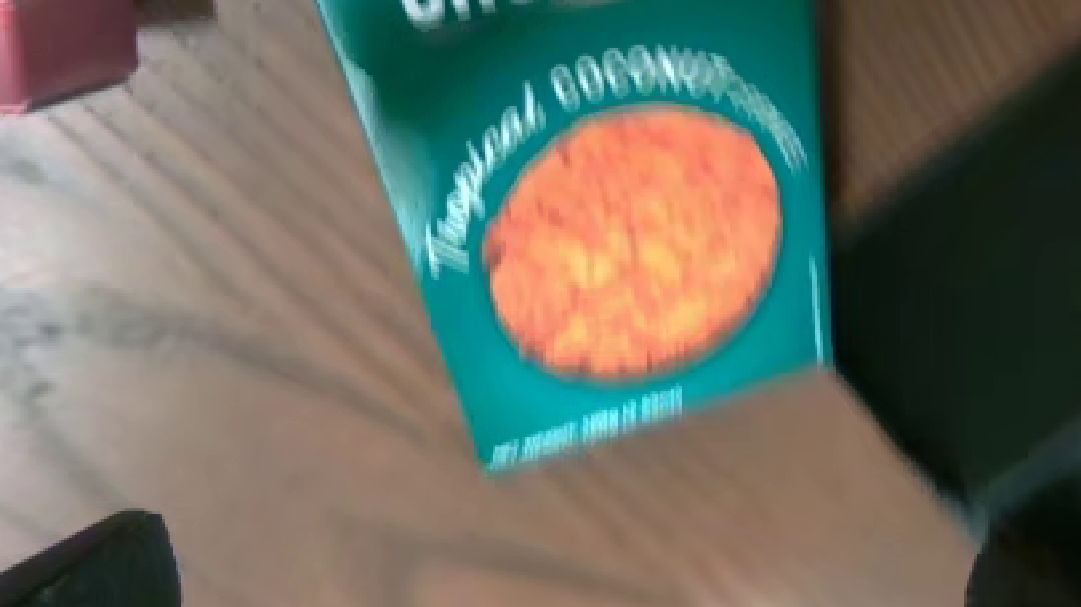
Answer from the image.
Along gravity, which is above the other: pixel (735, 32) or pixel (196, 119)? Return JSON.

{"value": "pixel (735, 32)"}

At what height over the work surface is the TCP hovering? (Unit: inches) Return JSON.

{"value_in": 4.3}

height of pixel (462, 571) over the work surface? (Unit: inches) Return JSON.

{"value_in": 0.0}

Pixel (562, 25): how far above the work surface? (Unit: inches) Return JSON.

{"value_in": 1.6}

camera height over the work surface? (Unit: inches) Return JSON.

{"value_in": 6.8}

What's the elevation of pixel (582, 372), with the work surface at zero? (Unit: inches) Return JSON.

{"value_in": 1.6}

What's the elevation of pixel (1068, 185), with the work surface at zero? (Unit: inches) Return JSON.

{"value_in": 1.4}

